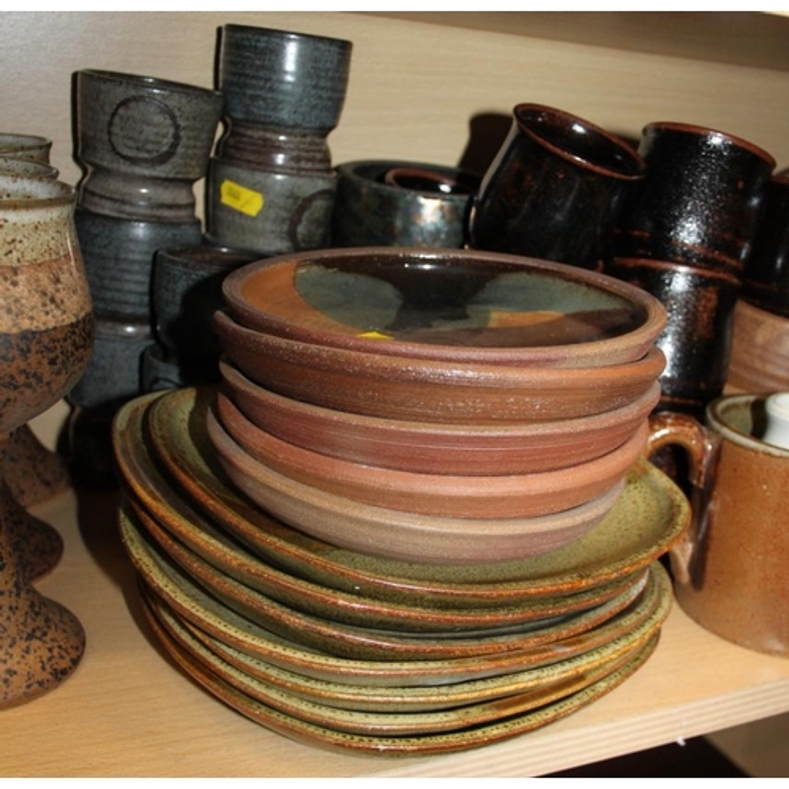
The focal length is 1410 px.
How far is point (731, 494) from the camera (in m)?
0.750
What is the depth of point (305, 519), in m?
0.601
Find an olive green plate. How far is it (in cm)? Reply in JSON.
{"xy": [390, 578], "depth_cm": 59.4}
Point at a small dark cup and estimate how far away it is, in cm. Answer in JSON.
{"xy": [554, 188], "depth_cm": 76.8}
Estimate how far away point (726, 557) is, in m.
0.757
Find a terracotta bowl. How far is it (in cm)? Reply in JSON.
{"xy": [433, 382], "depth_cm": 56.2}
